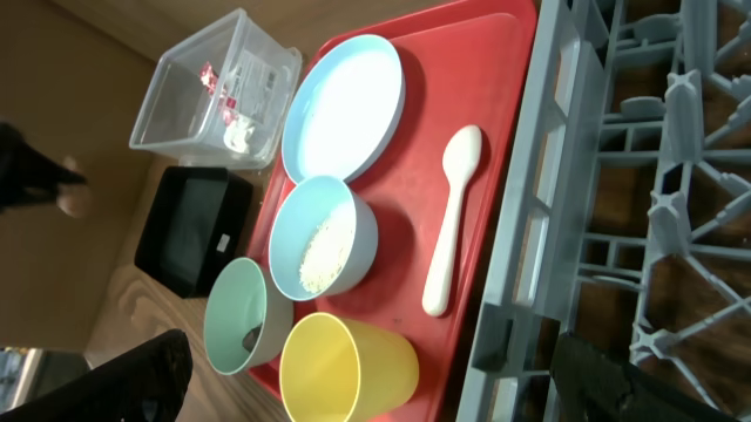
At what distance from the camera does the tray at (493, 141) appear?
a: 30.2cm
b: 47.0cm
a
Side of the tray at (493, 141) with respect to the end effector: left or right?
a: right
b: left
a
